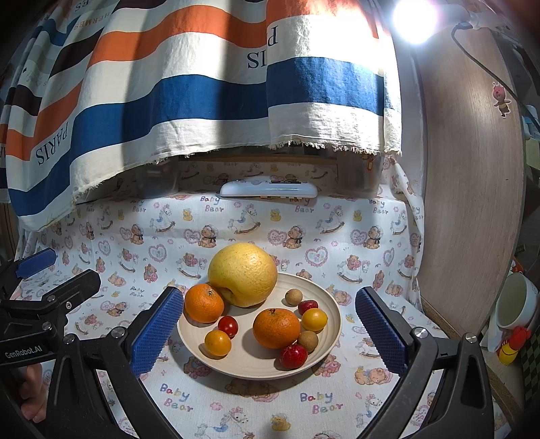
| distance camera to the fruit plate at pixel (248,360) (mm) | 182 |
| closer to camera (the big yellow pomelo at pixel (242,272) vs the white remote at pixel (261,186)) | big yellow pomelo |
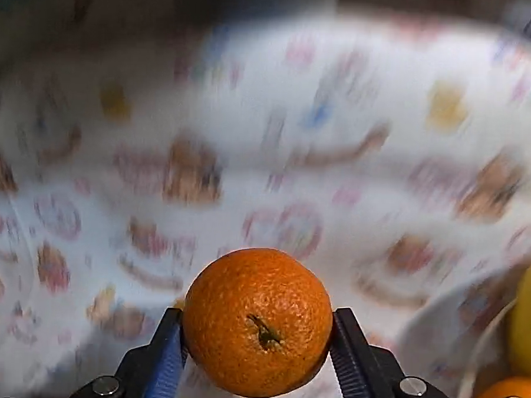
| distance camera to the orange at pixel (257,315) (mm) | 100 |
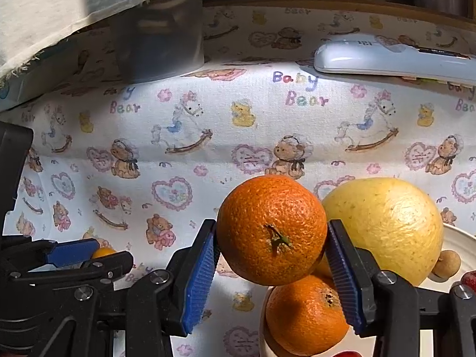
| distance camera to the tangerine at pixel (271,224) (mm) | 101 |
